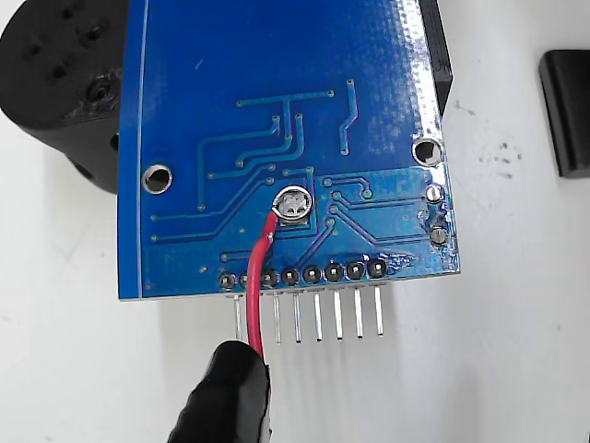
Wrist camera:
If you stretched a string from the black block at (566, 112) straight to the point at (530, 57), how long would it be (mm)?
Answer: 36 mm
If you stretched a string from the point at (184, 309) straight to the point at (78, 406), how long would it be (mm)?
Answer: 62 mm
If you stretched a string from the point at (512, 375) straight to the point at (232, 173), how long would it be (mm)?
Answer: 128 mm
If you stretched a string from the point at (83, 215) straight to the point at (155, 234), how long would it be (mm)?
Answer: 105 mm
